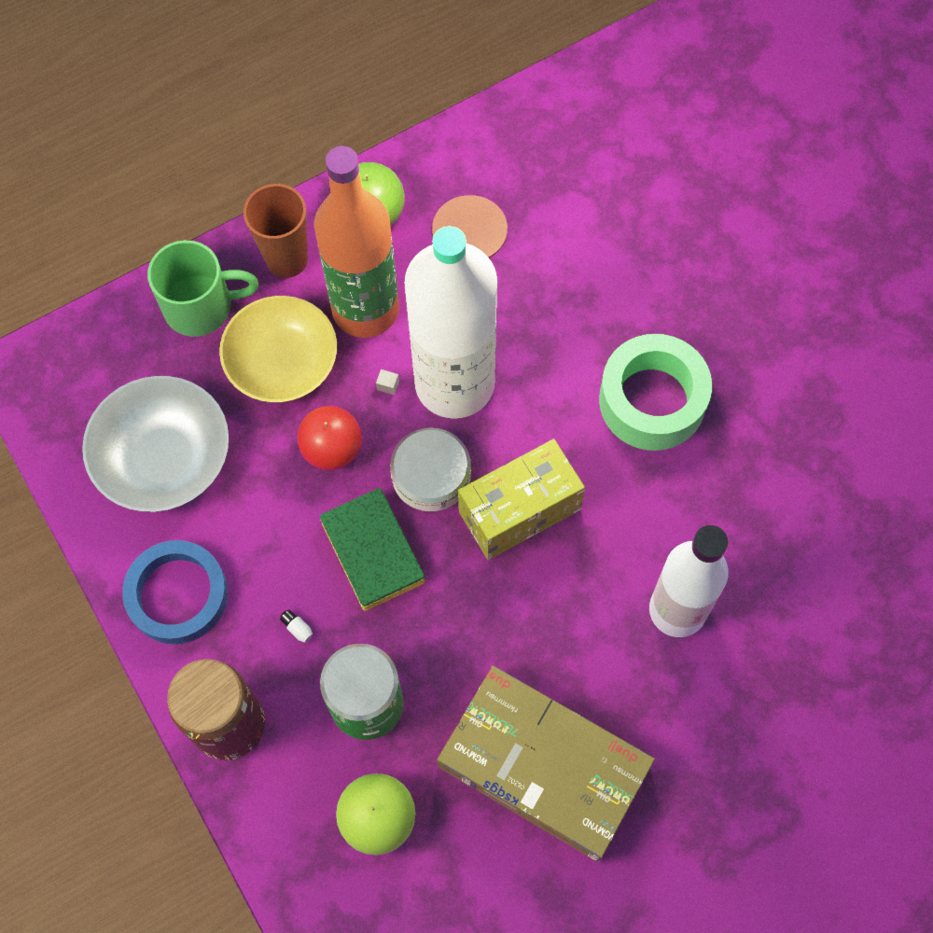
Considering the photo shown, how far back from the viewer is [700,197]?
169.0 centimetres

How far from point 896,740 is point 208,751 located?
0.68 metres

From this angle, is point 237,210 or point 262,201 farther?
point 237,210

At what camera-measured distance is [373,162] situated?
64.60 inches

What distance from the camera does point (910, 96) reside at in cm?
173.6

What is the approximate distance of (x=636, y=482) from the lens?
1568 mm

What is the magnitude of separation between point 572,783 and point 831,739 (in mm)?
273

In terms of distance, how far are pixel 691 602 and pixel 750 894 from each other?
0.966 feet

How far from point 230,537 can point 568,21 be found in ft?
4.40

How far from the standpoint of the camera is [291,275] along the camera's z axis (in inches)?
65.11

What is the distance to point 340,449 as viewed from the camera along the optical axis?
1528 millimetres

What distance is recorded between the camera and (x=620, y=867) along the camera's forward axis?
1428 millimetres

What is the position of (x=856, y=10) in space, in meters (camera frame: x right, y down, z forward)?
(0.473, -0.553, 1.780)

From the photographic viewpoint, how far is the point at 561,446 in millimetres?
1583

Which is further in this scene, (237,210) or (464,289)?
(237,210)

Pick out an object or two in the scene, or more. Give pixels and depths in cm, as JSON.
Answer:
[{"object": "bottle", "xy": [452, 325], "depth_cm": 138.1}, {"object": "plug", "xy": [296, 626], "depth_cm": 149.7}]

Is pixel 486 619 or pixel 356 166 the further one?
pixel 486 619

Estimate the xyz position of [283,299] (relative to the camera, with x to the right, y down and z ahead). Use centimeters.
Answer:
(-20.2, -18.4, 161.6)
